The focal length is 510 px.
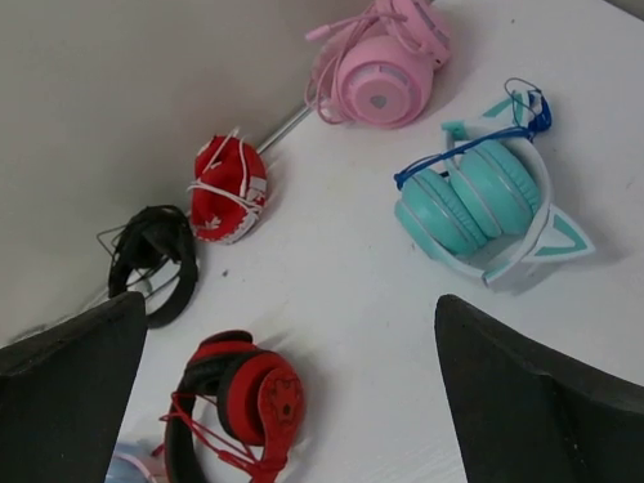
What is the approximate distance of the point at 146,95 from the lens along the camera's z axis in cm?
66.6

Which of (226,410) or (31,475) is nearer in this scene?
(31,475)

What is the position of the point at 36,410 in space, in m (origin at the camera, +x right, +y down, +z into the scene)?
(-0.052, 0.031, 0.090)

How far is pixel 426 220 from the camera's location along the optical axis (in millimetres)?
432

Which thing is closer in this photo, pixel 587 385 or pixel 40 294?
pixel 587 385

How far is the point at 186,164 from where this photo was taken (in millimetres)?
764

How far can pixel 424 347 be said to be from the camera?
0.461m

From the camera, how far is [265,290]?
618 millimetres

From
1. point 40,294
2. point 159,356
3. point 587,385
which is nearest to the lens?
point 587,385

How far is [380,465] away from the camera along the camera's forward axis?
43.8cm

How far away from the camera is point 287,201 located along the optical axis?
2.174 ft

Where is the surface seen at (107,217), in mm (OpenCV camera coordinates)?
(-340, -39, 789)

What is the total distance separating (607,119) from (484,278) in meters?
0.188

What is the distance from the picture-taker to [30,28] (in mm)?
563

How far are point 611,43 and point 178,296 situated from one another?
1.884 feet

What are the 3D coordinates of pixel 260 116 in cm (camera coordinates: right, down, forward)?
(-9.1, -18.5, 74.6)

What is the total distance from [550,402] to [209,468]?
0.542 metres

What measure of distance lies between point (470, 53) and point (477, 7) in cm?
7.2

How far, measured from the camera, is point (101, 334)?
0.383 ft

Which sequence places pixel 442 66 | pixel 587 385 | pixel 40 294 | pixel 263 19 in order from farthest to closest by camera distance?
pixel 40 294
pixel 263 19
pixel 442 66
pixel 587 385

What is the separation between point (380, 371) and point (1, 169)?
57.6 centimetres

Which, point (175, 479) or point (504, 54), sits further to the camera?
point (504, 54)

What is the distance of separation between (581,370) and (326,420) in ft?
1.403
